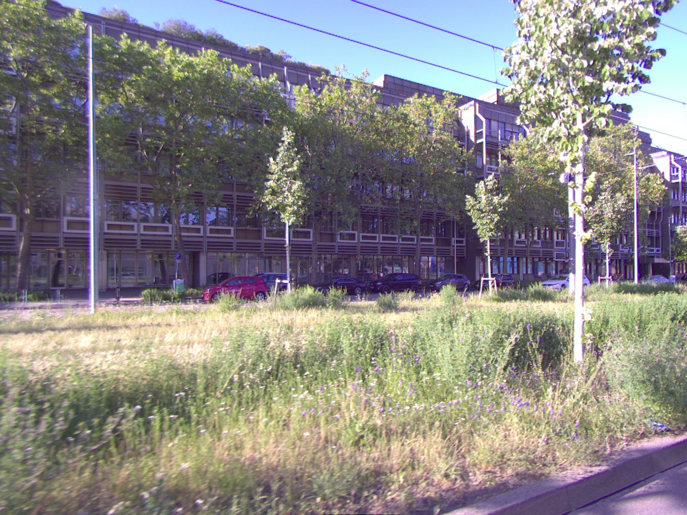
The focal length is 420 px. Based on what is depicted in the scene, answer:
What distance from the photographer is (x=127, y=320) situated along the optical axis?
37.8 ft

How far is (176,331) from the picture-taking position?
30.4ft

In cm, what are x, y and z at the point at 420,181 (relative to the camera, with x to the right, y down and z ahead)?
(669, -631, 3641)

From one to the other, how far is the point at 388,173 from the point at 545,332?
31636 millimetres

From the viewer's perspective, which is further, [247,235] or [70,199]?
[247,235]

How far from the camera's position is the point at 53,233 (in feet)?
105

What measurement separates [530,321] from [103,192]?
117 feet

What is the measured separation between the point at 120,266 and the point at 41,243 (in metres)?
6.69

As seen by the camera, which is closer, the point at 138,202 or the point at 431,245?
the point at 138,202

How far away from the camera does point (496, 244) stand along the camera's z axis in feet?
162

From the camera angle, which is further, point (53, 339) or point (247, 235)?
point (247, 235)

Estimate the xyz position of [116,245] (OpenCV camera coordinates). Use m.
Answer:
(-17.57, -0.89, 33.67)

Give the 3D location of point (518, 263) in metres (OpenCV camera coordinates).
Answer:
(22.22, 0.77, 52.48)

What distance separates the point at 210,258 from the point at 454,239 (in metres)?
28.2

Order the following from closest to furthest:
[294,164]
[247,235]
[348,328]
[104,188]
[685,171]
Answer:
[348,328], [294,164], [104,188], [247,235], [685,171]

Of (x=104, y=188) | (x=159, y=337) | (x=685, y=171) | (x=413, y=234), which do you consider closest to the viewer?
(x=159, y=337)

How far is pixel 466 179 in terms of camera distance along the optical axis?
140 ft

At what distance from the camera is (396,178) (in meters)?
37.5

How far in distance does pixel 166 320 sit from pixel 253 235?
29.1m

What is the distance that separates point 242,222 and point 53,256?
15067 mm

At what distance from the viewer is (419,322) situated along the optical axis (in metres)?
5.78

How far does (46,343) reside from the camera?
23.6 feet

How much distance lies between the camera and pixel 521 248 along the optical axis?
51445 millimetres
